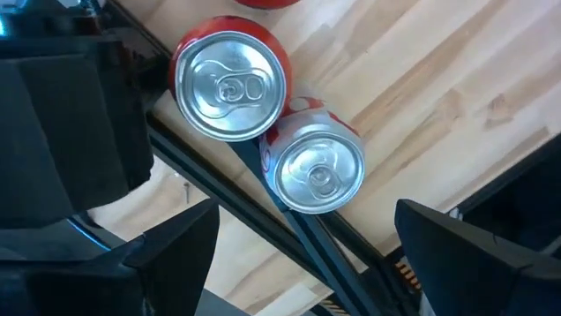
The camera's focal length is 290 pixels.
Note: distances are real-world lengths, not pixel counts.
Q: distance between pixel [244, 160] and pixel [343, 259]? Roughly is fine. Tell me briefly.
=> The straight-line distance between pixel [244, 160] and pixel [343, 259] is 11 cm.
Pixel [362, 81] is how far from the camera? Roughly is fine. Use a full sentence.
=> Relative to the camera, pixel [362, 81] sits at a depth of 26 cm.
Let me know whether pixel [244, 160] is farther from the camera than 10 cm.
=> yes
